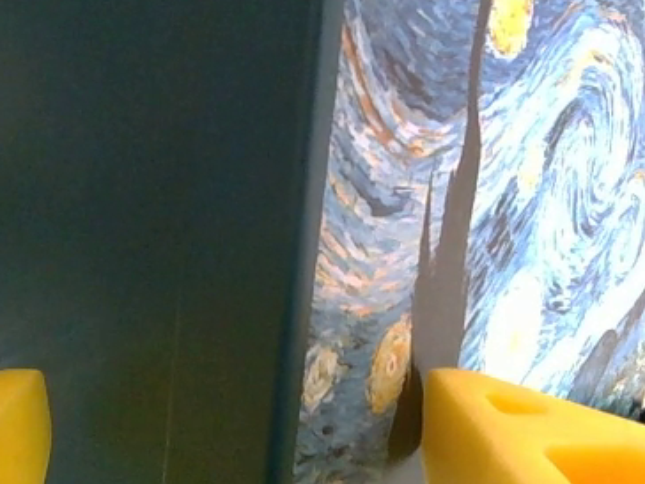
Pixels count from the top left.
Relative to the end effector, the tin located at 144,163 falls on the left.
